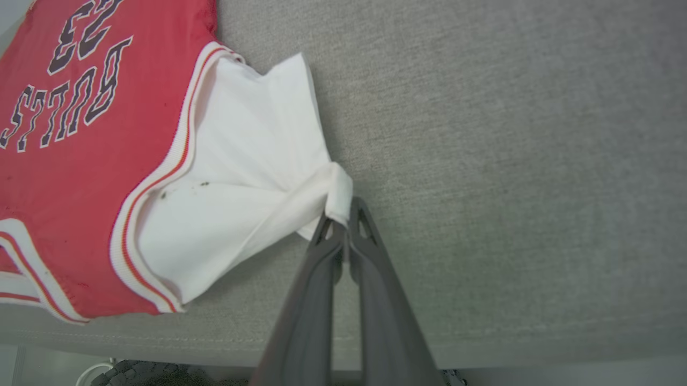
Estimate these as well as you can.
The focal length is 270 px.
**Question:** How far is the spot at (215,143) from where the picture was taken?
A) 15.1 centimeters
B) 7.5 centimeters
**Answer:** A

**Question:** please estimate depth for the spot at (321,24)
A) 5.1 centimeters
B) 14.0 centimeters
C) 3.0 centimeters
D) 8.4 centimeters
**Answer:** B

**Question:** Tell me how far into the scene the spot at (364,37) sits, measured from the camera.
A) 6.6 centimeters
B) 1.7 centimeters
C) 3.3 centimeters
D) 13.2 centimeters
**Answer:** D

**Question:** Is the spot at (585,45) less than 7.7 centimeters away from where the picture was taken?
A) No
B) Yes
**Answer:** A

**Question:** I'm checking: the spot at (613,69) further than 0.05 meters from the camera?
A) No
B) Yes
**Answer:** B

